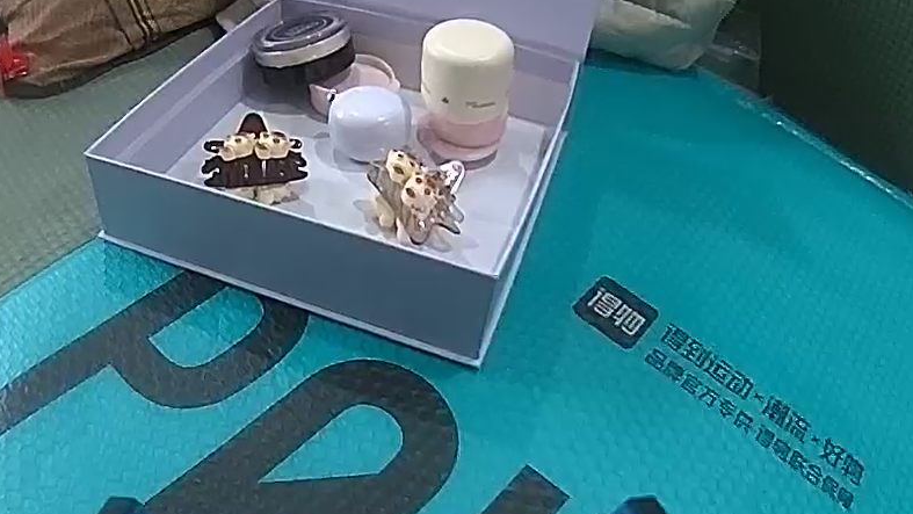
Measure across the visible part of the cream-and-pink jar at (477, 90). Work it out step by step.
Actual size: about 5.1 cm
Edge pixels: (420, 87), (509, 92)
Size in pixels = sqrt((509 - 420)^2 + (92 - 87)^2) = 89 px
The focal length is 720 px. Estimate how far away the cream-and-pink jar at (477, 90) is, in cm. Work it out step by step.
Depth = focal length * actual size / size in pixels = 720 * 5.1 / 89 = 41.3 cm
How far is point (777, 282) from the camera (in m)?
0.38
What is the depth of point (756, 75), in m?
0.54
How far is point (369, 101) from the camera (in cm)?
40.5
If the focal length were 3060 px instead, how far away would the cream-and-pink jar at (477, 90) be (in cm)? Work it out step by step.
Depth = focal length * actual size / size in pixels = 3060 * 5.1 / 89 = 175.3 cm
